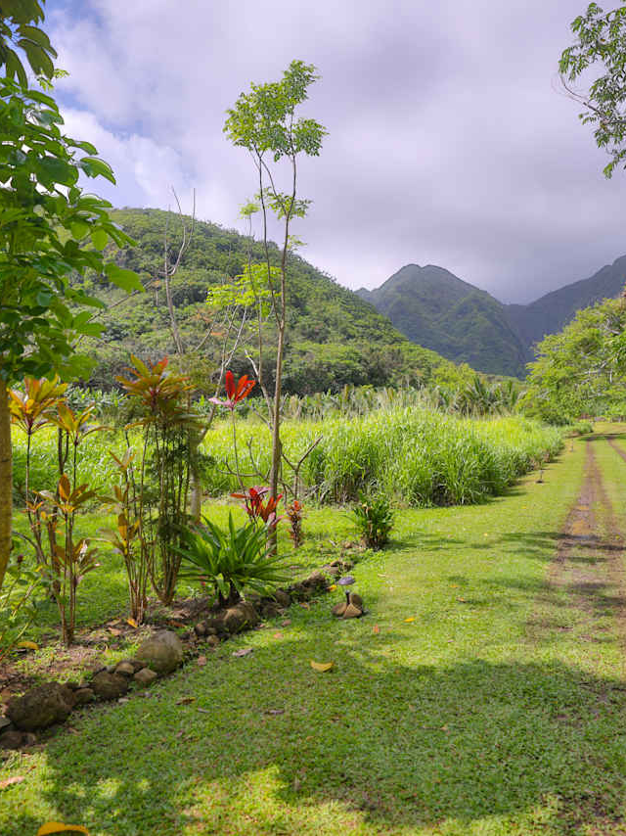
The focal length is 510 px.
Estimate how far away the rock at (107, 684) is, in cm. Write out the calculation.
Endpoints: (89, 686), (129, 686)
Actual size: about 18.5 cm
Apparent size = 129 - 89 = 40 px
Depth = focal length * actual size / apparent size = 510 * 18.5 / 40 = 235.9 cm
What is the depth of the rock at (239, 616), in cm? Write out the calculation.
Endpoints: (220, 628), (256, 610)
Actual size: about 25.0 cm
Apparent size = sqrt((256 - 220)^2 + (628 - 610)^2) = 40 px
Depth = focal length * actual size / apparent size = 510 * 25.0 / 40 = 318.8 cm
